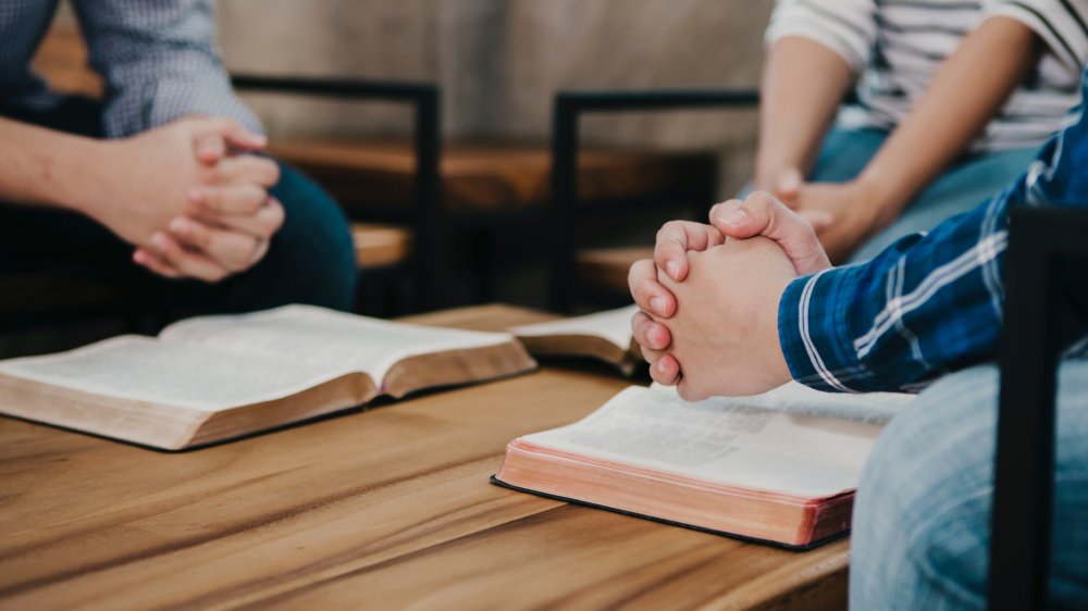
1. i need the depth for the shirt cuff near (821, 333)
[centimeters] Answer in a sentence.
Judging by eye, the shirt cuff near (821, 333) is 108.4 cm from the camera.
